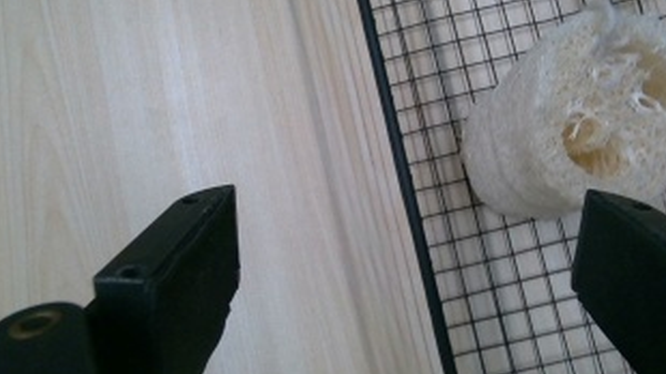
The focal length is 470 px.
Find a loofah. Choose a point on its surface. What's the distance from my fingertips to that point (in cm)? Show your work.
Where the fingertips would meet: at (397, 205), depth ~ 11.2 cm
Loofah: at (583, 123), depth ~ 14.3 cm
Ahead = object depth - fingertip depth = 14.3 - 11.2 = 3.1 cm
Right of the fingertips ~ 6.0 cm
Down from the fingertips ~ -2.3 cm
Total distance = sqrt(ahead**2 + right**2 + down**2) = sqrt(3.1**2 + 6.0**2 + (-2.3)**2) = 7.1 cm
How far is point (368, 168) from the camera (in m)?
0.226
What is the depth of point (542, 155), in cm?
14.1
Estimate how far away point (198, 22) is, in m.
0.237
